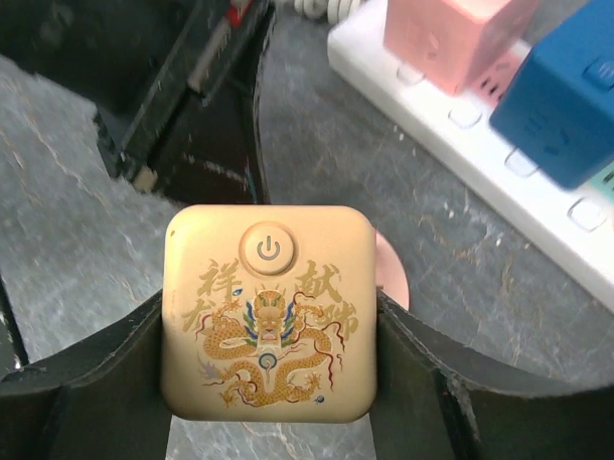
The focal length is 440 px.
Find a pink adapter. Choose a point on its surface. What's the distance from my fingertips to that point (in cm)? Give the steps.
Where the fingertips would meet: pixel (270, 292), depth ≈ 15.0 cm
Pink adapter: pixel (448, 35), depth ≈ 22.0 cm
Forward = object depth - fingertip depth = 22.0 - 15.0 = 7.0 cm
Right of the fingertips ≈ 9.0 cm
Down from the fingertips ≈ -12.2 cm
Total distance = sqrt(forward^2 + right^2 + down^2) = sqrt(7.0^2 + 9.0^2 + (-12.2)^2) = 16.7 cm
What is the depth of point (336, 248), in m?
0.111
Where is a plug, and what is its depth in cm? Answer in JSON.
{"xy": [611, 72], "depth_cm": 17.9}
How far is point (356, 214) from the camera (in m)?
0.114
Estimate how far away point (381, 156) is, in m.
0.285
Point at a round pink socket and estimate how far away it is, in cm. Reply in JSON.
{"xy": [392, 281], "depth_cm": 23.6}
